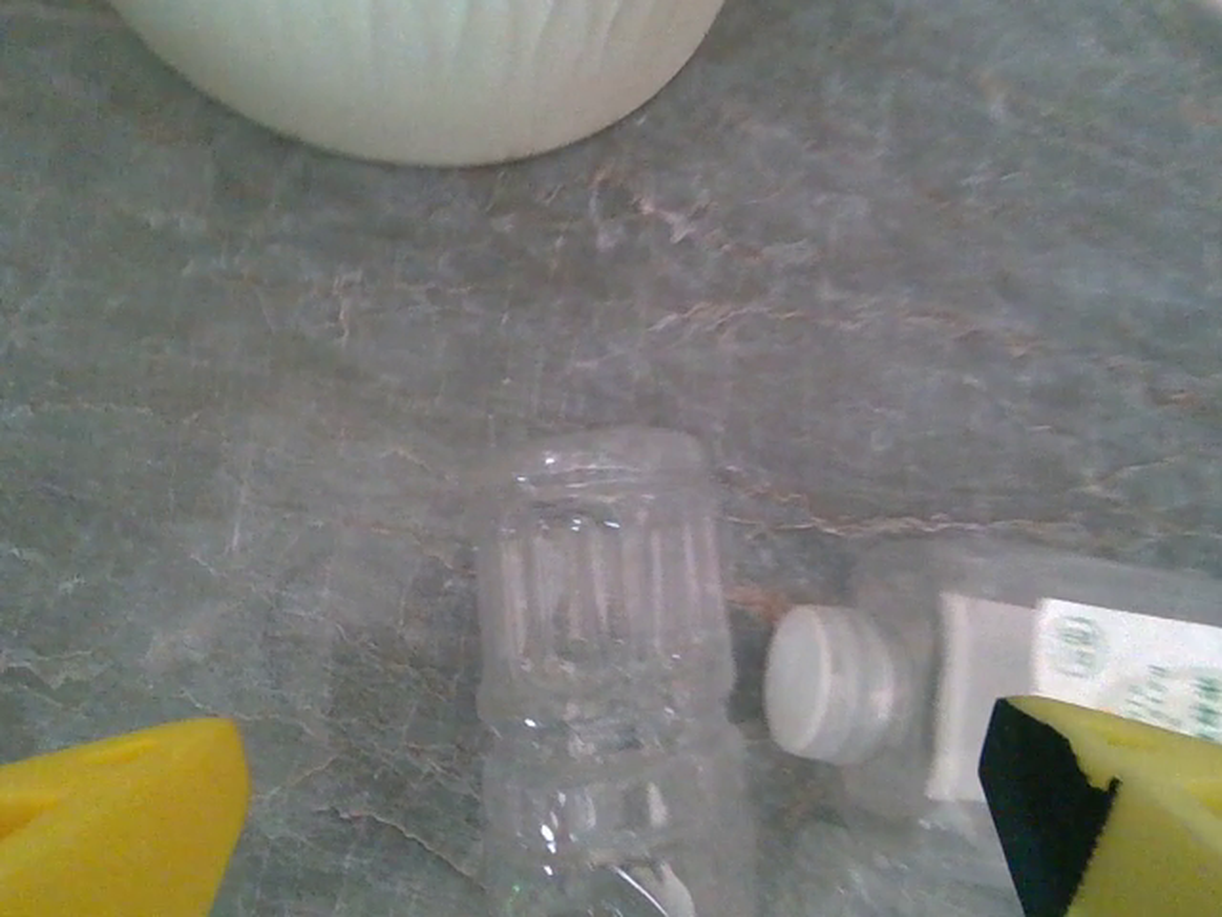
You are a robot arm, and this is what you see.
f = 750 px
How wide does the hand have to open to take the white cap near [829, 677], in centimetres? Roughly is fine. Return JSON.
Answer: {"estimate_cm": 3}
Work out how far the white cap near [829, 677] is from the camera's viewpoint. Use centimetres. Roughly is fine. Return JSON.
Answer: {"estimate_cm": 18}
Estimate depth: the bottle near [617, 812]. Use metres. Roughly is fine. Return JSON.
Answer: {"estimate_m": 0.16}
